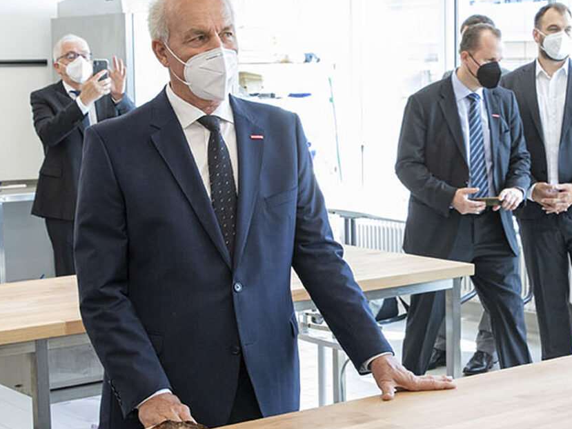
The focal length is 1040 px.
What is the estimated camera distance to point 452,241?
16.2ft

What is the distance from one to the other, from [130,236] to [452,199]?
107 inches

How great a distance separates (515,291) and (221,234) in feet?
9.60

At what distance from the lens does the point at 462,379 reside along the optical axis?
8.18ft

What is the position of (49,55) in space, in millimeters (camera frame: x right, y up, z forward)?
(-1721, 1158, 7569)

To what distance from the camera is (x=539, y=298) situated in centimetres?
513

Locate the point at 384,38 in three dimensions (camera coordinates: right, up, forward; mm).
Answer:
(826, 1471, 8651)

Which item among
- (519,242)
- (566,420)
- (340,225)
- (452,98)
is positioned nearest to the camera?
(566,420)

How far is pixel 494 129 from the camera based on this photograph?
5.00 metres

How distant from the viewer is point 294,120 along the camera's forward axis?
2.56m

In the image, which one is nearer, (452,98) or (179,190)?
(179,190)

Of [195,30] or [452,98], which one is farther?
[452,98]

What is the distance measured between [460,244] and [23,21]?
13.2 feet

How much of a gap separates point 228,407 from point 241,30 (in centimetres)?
558

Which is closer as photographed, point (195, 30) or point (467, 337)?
point (195, 30)

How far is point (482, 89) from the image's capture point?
5034 mm

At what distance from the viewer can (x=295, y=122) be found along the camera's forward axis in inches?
101

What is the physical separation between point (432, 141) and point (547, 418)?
3.04 meters

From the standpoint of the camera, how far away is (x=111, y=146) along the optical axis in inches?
93.7

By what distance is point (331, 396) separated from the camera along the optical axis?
5.58 meters

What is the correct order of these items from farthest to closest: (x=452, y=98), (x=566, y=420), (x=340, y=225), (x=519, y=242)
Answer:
1. (x=340, y=225)
2. (x=519, y=242)
3. (x=452, y=98)
4. (x=566, y=420)

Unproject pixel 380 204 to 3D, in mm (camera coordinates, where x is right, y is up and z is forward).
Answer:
(720, 76, 7888)

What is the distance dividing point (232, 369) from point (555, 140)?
127 inches
